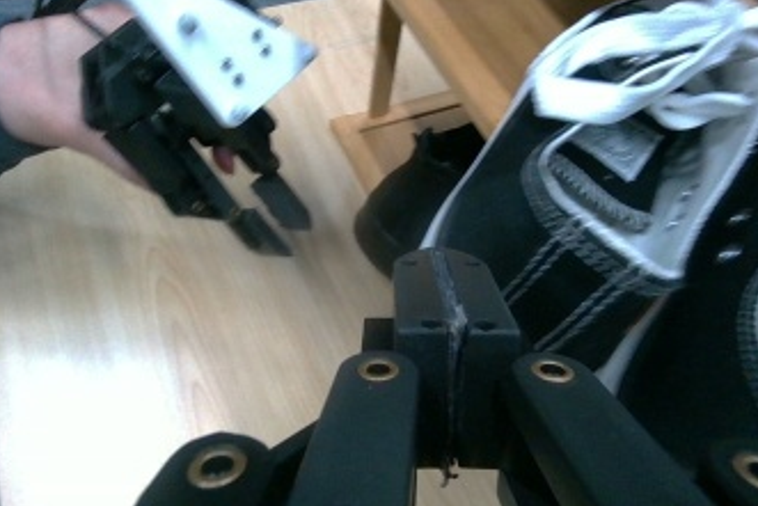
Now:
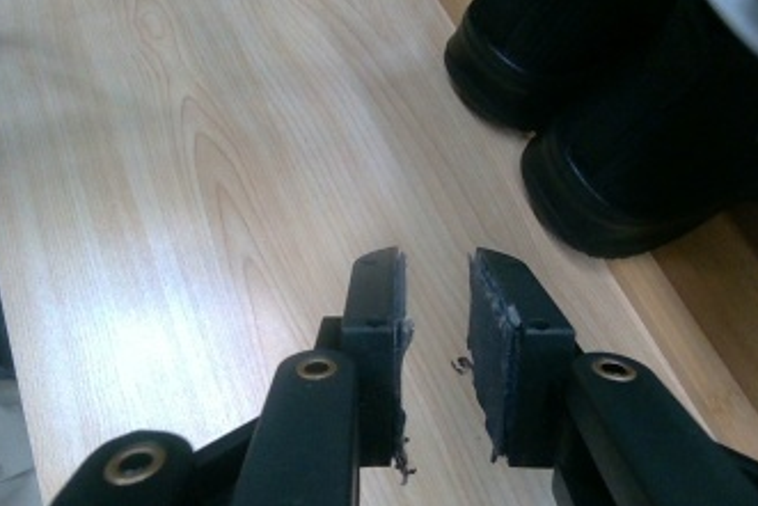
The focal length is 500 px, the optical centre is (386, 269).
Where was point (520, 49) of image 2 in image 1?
[401, 236]
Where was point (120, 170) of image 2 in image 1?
[94, 307]
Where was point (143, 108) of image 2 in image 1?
[116, 255]
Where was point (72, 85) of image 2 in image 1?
[57, 234]
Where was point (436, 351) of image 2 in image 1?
hidden
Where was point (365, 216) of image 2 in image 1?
[289, 348]
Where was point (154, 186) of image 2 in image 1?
[122, 321]
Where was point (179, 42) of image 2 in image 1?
[148, 200]
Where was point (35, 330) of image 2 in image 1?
[15, 443]
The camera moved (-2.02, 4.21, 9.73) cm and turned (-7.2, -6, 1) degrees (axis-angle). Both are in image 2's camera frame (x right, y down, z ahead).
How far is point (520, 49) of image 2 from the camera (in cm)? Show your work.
Same point in image 1: (401, 236)
Lens distortion: small
Corrected for the turn = (401, 236) rotated by (7.2, 6, -1) degrees = (453, 171)
Parallax in y = 171 − 49 = 122 px
Pixels from centre = 171 − 269 = -98 px
Depth = (focal length × move down − pixels from centre × move ahead) ÷ parallax = (500 × 4.21 − (-98) × 9.73) ÷ 122 = (2105 − (-953.54)) ÷ 122 = 3058.54 ÷ 122 = 25.1 cm
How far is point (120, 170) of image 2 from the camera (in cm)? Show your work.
Same point in image 1: (94, 307)
Lens distortion: small
Corrected for the turn = (94, 307) rotated by (7.2, 6, -1) degrees = (161, 248)
Parallax in y = 248 − 170 = 78 px
Pixels from centre = 248 − 269 = -21 px
Depth = (focal length × move down − pixels from centre × move ahead) ÷ parallax = (500 × 4.21 − (-21) × 9.73) ÷ 78 = (2105 − (-204.33)) ÷ 78 = 2309.33 ÷ 78 = 29.6 cm
